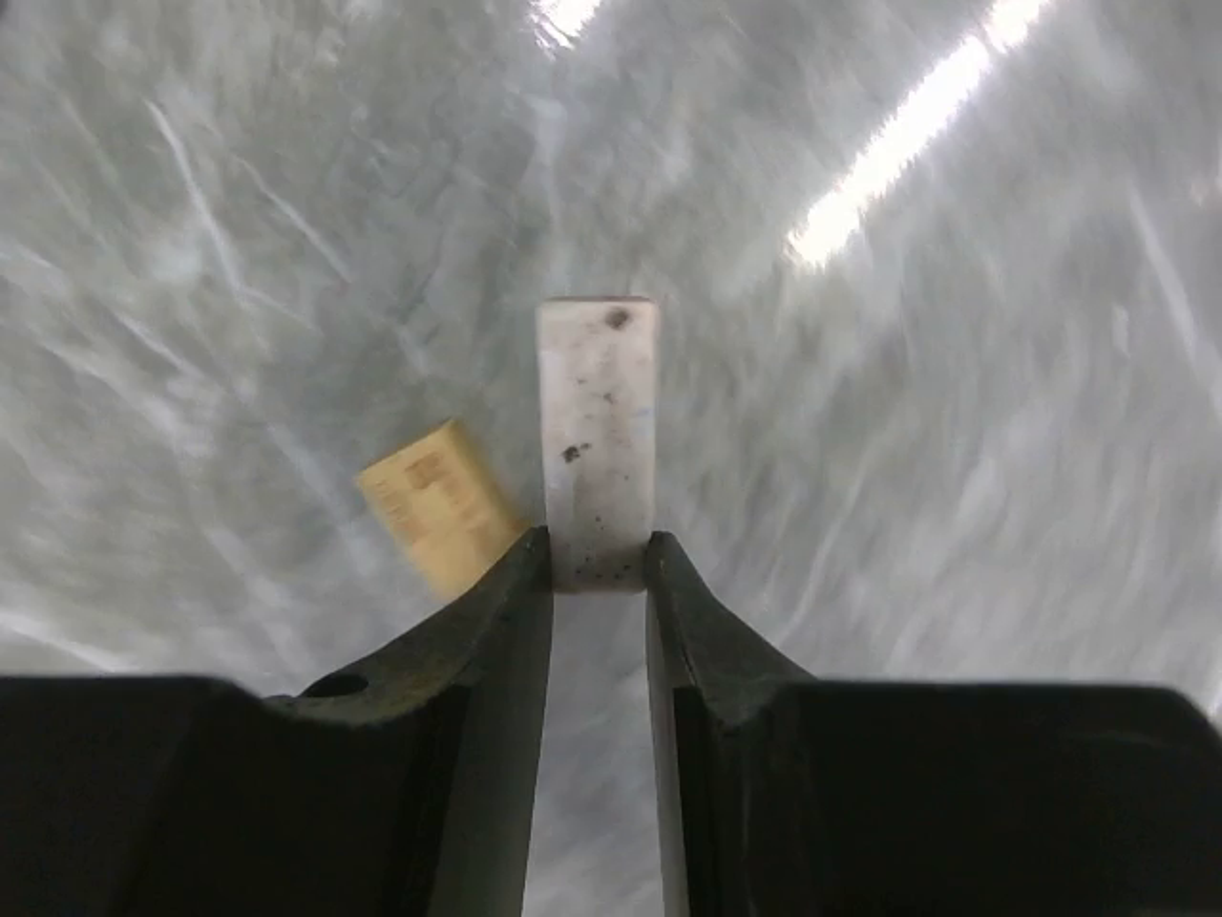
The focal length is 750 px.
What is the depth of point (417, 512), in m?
0.152
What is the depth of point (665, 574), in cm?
11.6
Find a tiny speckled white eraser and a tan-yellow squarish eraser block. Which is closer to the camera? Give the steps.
Tiny speckled white eraser: at (596, 342), depth ≈ 12.8 cm
Tan-yellow squarish eraser block: at (430, 491), depth ≈ 15.1 cm
Depths: 12.8 < 15.1
Answer: tiny speckled white eraser
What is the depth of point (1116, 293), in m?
0.143
